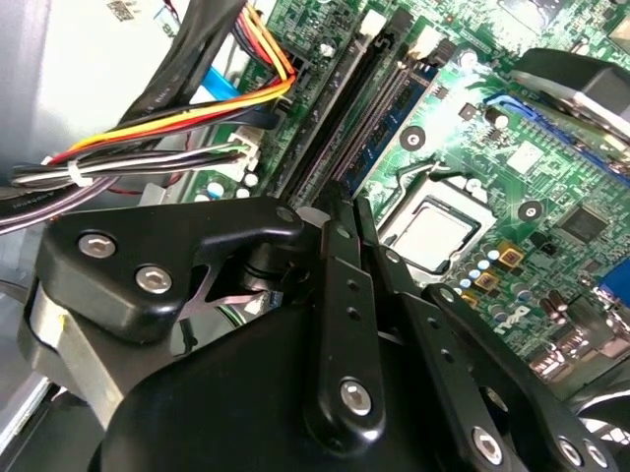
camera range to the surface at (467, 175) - 7.4 in
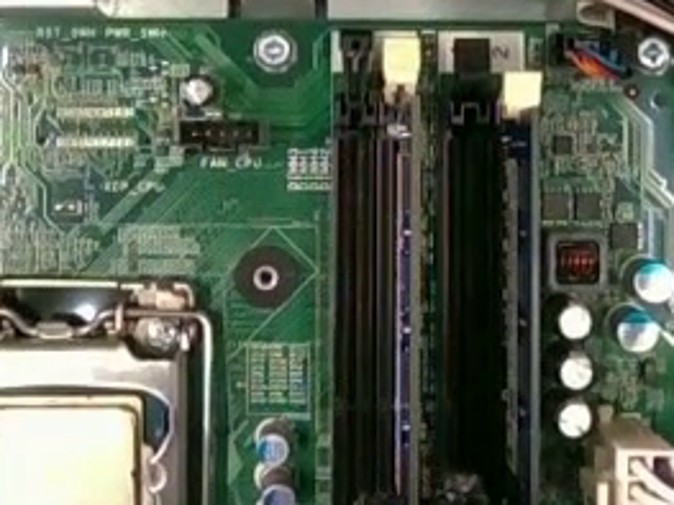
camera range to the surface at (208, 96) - 7.5 in
